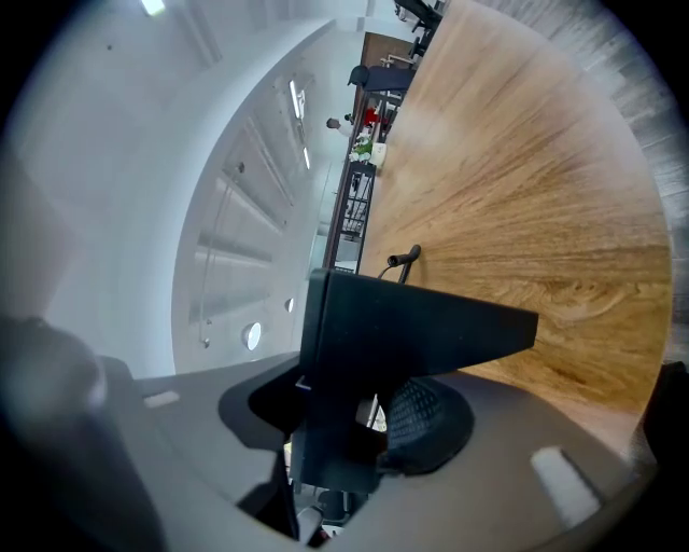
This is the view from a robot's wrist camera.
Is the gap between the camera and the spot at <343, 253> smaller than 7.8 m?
yes
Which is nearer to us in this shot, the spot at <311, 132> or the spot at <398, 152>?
Between the spot at <311, 132> and the spot at <398, 152>, the lens is nearest to the spot at <398, 152>.
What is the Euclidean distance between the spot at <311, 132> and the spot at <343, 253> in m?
Going straight from the spot at <311, 132> to the spot at <343, 253> covers 4.29 m.
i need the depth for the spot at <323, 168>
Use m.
The z-distance from the camera to the spot at <323, 168> is 4.84 m.
